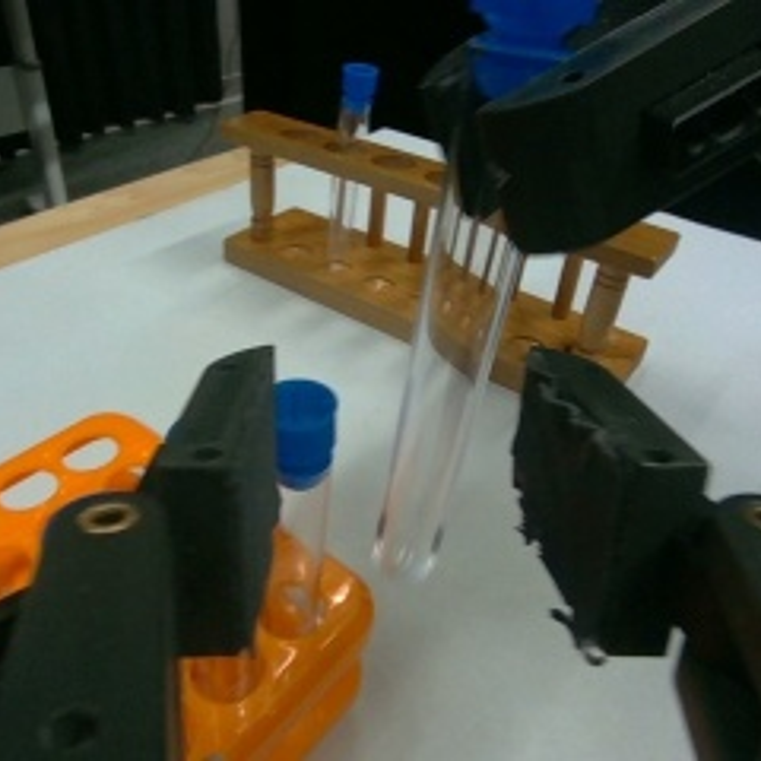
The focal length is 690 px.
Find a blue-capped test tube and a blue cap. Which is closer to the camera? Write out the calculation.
Blue-capped test tube: pixel (356, 71), depth ≈ 32.8 cm
Blue cap: pixel (305, 401), depth ≈ 14.0 cm
Compare the depths: 14.0 < 32.8
Closer to the camera: blue cap
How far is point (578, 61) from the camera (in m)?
0.090
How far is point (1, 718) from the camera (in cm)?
4.9
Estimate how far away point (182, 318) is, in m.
0.377
